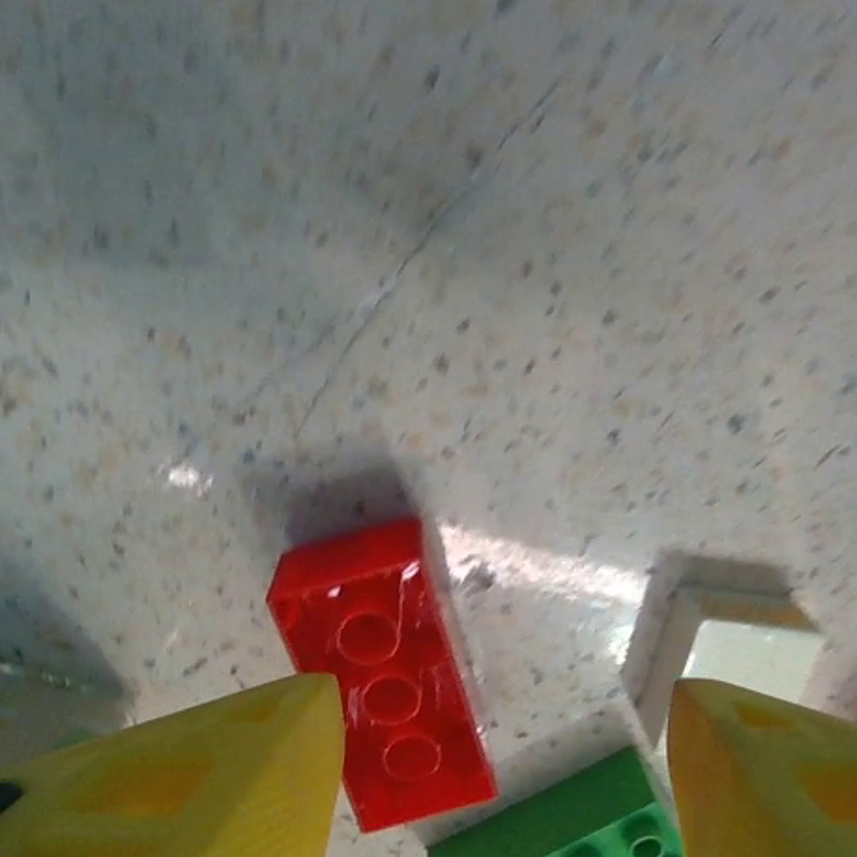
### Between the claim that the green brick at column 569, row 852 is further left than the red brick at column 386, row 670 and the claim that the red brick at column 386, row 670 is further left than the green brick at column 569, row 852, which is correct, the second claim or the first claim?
The second claim

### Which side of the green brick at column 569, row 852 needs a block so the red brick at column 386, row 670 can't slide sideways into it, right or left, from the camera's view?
Left

